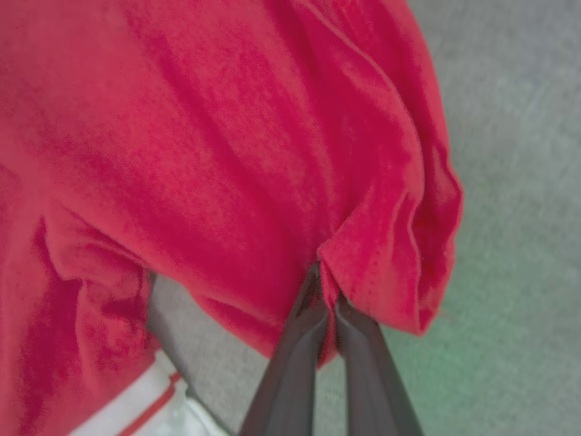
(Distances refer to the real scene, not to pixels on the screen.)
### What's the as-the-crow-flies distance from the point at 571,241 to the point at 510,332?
3.5 cm.

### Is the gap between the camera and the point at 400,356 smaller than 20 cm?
Yes.

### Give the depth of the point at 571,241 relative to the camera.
8.3 cm.

